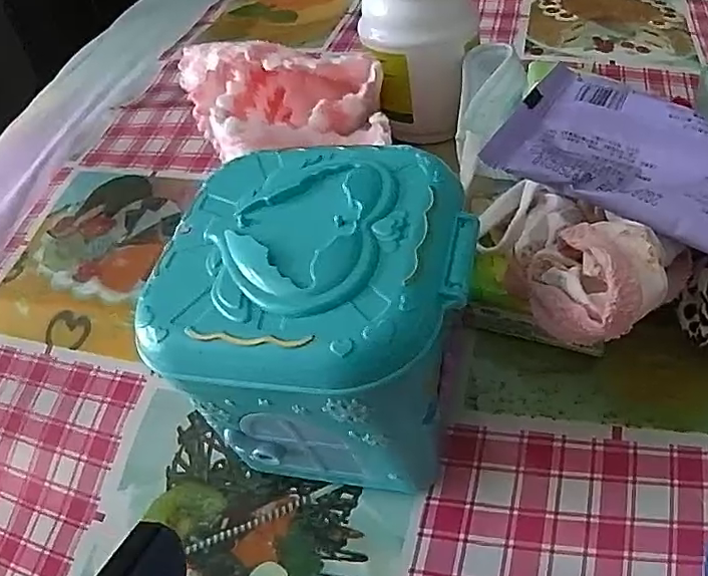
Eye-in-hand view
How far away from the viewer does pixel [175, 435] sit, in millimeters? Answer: From where the picture was taken, pixel [175, 435] is about 223 millimetres away.
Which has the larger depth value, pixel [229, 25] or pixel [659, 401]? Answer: In terms of distance to the camera, between pixel [229, 25] and pixel [659, 401] the larger belongs to pixel [229, 25].
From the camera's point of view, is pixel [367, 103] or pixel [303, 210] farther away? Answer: In terms of distance to the camera, between pixel [303, 210] and pixel [367, 103] the larger belongs to pixel [367, 103].
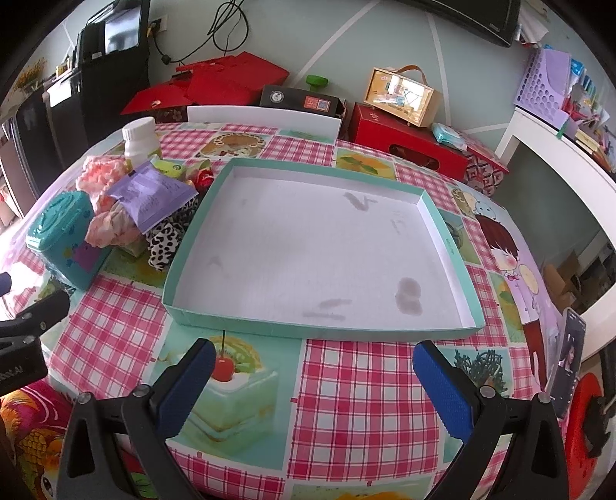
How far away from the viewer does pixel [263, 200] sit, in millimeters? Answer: From where the picture was taken, pixel [263, 200] is about 278 millimetres away.
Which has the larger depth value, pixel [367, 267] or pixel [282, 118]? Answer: In terms of distance to the camera, between pixel [367, 267] and pixel [282, 118] the larger belongs to pixel [282, 118].
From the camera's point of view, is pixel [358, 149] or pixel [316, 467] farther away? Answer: In terms of distance to the camera, between pixel [316, 467] and pixel [358, 149] the larger belongs to pixel [358, 149].
